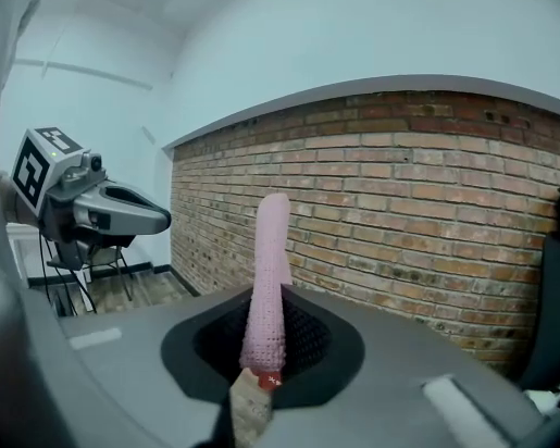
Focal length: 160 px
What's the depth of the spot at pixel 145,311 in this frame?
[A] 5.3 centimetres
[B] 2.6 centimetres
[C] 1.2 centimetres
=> A
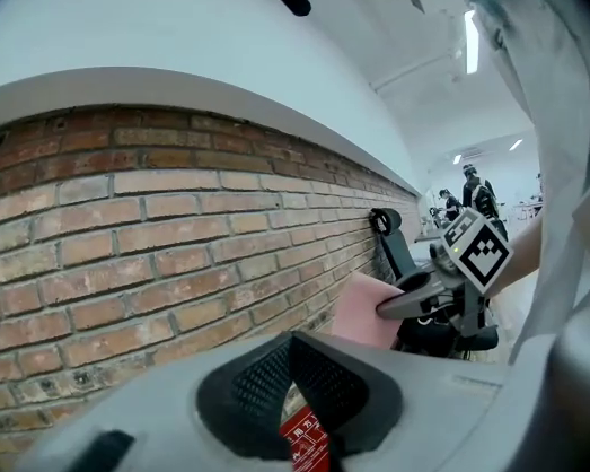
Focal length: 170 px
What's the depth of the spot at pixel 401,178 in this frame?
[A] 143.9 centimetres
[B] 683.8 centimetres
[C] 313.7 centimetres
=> A
